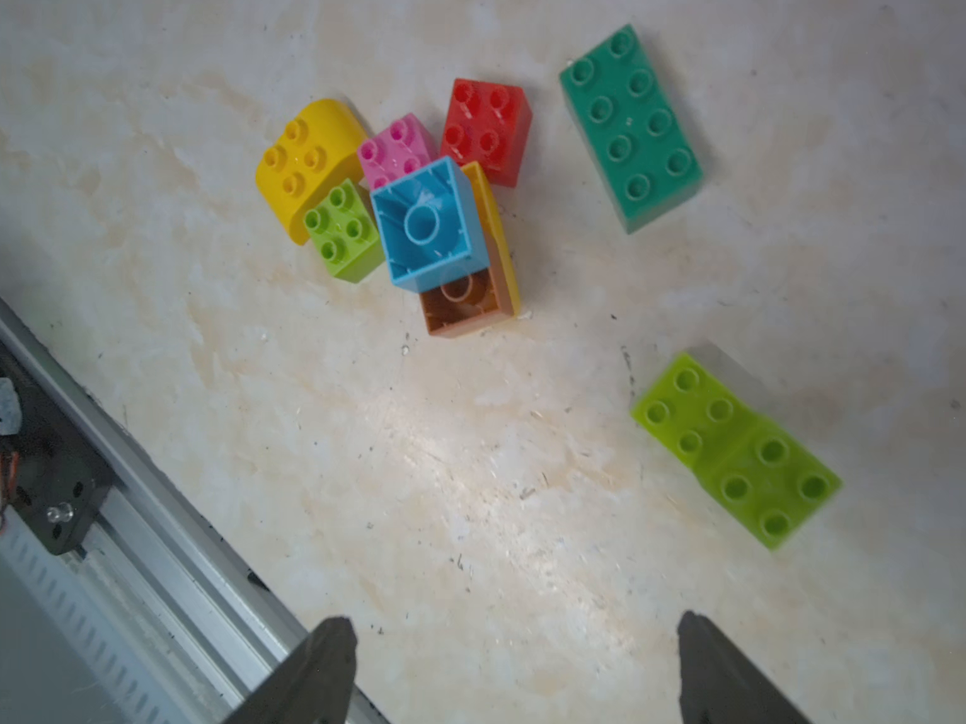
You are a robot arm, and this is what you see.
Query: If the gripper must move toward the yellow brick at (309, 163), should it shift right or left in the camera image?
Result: Left
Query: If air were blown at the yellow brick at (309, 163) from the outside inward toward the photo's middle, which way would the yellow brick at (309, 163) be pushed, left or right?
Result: Right
